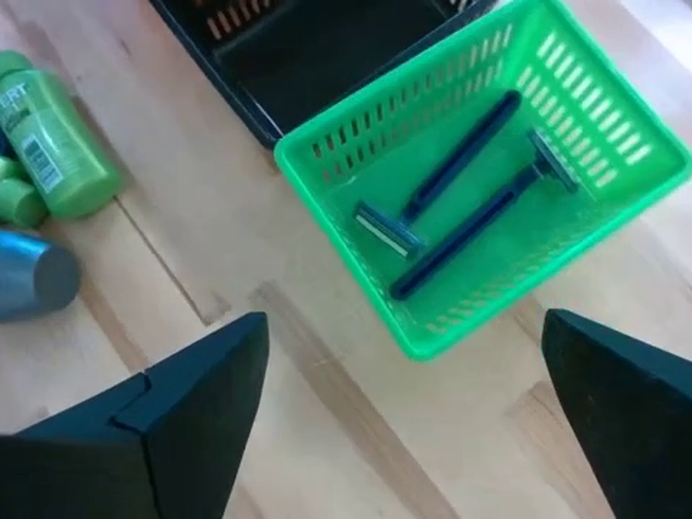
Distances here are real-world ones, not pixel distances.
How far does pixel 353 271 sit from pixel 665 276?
0.572 feet

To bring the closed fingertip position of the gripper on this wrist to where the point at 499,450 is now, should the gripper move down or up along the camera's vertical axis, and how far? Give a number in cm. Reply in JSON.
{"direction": "down", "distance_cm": 7.6}

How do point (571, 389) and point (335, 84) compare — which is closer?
point (571, 389)

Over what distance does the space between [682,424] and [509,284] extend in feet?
0.455

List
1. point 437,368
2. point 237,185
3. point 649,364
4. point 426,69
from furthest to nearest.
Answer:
1. point 237,185
2. point 437,368
3. point 426,69
4. point 649,364

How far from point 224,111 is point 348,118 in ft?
0.313

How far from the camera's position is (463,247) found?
242 millimetres

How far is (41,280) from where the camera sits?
0.222 meters

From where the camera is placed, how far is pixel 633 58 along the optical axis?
0.871ft

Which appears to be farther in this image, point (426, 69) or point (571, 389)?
point (426, 69)

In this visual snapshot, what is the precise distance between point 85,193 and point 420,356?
18.6 centimetres

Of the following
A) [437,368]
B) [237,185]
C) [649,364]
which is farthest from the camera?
[237,185]

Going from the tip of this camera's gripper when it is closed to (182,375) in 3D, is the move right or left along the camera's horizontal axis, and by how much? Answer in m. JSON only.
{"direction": "left", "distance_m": 0.042}

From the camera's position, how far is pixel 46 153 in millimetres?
243

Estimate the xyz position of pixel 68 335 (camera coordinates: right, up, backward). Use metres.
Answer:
(-0.145, -0.040, -0.252)

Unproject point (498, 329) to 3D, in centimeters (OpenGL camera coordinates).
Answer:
(7.9, -3.6, -24.0)

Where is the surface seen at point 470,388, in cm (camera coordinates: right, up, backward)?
(6.4, -6.6, -23.5)

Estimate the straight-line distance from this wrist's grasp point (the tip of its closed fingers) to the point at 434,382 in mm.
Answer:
138

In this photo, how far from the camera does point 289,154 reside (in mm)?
206

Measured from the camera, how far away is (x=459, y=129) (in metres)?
0.258

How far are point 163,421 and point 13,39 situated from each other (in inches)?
12.75

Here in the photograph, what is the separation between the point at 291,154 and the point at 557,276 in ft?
0.496

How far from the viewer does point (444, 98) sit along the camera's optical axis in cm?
24.2

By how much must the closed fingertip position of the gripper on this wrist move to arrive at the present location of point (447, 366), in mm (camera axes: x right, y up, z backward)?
(35, -36, -129)

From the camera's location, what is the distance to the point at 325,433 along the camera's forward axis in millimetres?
235

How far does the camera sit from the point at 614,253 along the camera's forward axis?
0.800 feet
